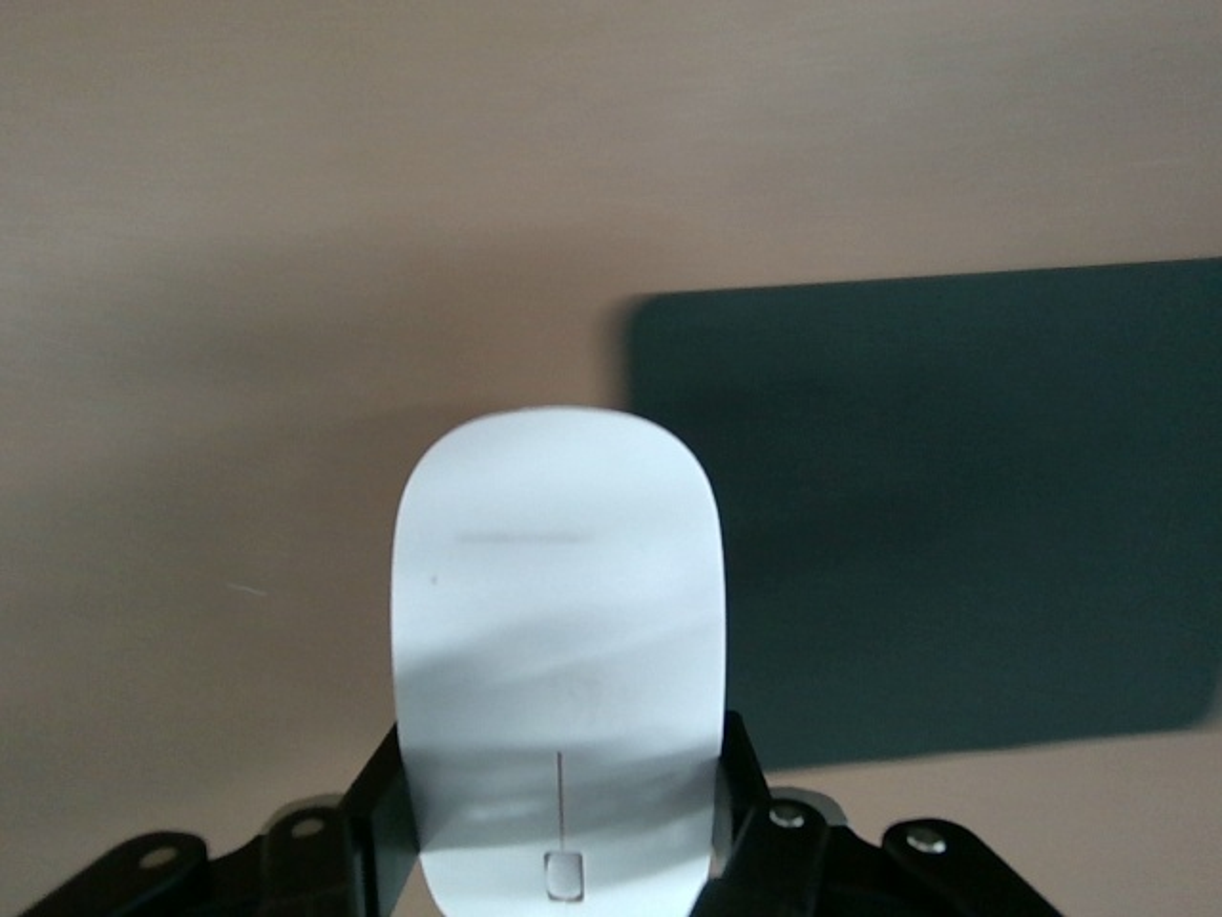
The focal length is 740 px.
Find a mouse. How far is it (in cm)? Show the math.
Pixel: (558, 577)
Edges: (394, 661), (724, 661)
Size in the image = 724 - 394 = 330 px
Real size ~ 5.9 cm
Depth = focal length * real size / size in the image = 740 * 5.9 / 330 = 13.2 cm
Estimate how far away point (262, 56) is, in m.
0.166
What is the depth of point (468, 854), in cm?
14.2
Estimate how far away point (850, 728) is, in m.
0.249
